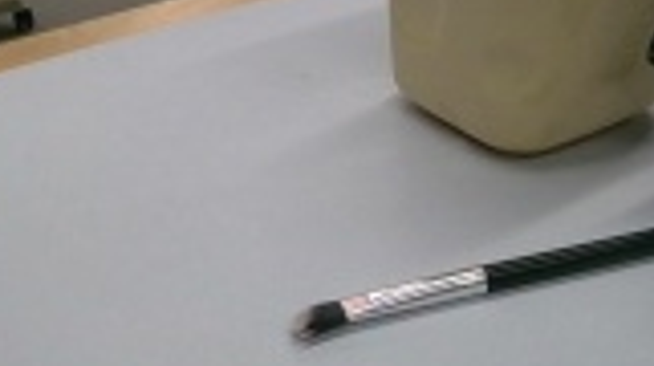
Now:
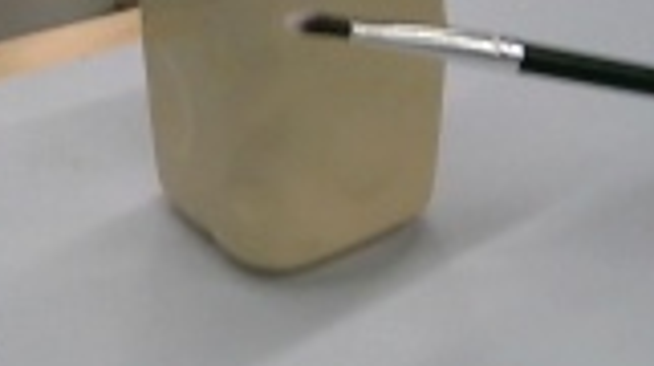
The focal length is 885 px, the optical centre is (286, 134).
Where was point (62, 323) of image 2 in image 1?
[327, 197]
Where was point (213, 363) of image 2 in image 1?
[478, 226]
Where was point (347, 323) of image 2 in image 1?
[599, 195]
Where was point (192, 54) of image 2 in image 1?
out of view
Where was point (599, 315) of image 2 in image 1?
out of view
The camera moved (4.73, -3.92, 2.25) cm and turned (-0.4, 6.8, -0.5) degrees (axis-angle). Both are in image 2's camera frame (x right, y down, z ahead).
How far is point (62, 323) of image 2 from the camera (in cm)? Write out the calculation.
Same point in image 1: (327, 197)
Lens distortion: small
With the camera's turn undone = (327, 197) rotated by (0.4, -6.8, 0.5) degrees = (221, 191)
Disparity in x = 221 - 62 = 159 px
Pixels from centre = 221 - 286 = -65 px
Depth = (focal length × move right - pixels from centre × move ahead) / disparity = (885 × 4.73 - (-65) × 2.25) / 159 = (4186.05 - (-146.25)) / 159 = 4332.3 / 159 = 27.2 cm
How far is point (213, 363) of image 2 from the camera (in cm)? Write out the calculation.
Same point in image 1: (478, 226)
Lens distortion: small
With the camera's turn undone = (478, 226) rotated by (0.4, -6.8, 0.5) degrees = (369, 219)
Disparity in x = 369 - 213 = 156 px
Pixels from centre = 369 - 286 = 83 px
Depth = (focal length × move right - pixels from centre × move ahead) / disparity = (885 × 4.73 - 83 × 2.25) / 156 = (4186.05 - 186.75) / 156 = 3999.3 / 156 = 25.6 cm
